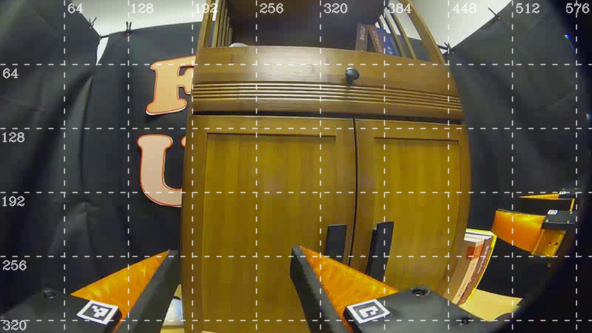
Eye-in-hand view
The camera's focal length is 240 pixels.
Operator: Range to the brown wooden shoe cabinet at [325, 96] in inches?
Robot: 15 inches
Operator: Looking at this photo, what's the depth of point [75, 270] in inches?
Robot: 21 inches
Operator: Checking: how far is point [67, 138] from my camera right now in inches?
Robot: 23 inches
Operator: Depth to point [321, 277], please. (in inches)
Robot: 4 inches
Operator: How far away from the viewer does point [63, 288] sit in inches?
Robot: 17 inches
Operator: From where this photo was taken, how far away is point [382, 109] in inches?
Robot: 16 inches
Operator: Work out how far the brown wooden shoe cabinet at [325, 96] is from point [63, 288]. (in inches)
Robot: 44 inches
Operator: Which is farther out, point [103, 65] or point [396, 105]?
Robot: point [103, 65]
